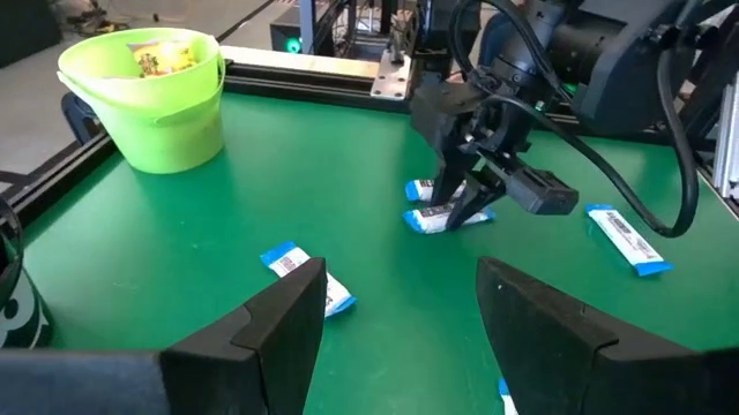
- Hey, is the green bucket at pixel [157, 111] at most 19 cm away from the gripper's fingertips if you measure in a straight line?
- nope
- Judging by the photo, are the gripper fingertips left of the white-and-blue candy bar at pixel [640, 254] or right of it?
- left
- With respect to the picture, does the white-and-blue candy bar head down or up to reach the green bucket at pixel [157, 111]?
- up
